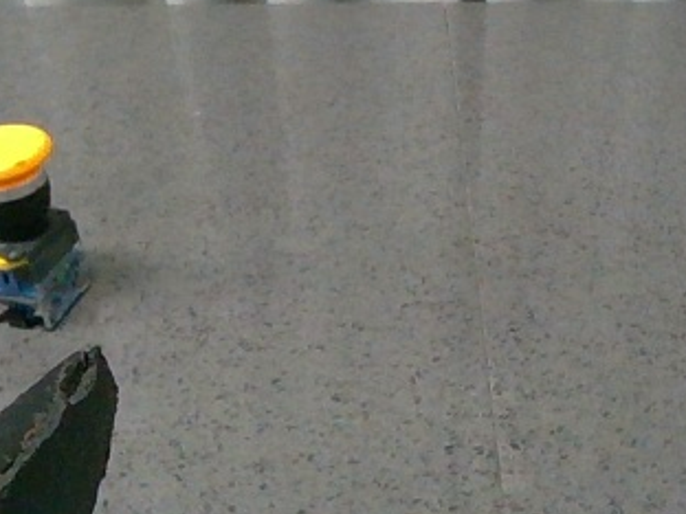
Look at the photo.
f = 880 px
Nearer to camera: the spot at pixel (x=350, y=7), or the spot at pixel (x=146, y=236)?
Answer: The spot at pixel (x=146, y=236).
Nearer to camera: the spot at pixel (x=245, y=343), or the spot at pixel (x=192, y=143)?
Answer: The spot at pixel (x=245, y=343).
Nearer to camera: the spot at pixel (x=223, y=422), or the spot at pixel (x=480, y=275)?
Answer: The spot at pixel (x=223, y=422).
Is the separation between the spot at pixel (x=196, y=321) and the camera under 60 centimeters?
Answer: Yes.
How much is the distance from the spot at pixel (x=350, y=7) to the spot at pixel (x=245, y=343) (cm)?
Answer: 39.7 centimeters.
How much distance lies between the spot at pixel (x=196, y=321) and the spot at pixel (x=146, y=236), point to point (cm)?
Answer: 7.1 centimeters.
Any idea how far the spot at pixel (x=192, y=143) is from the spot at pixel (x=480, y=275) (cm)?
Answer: 19.4 centimeters.
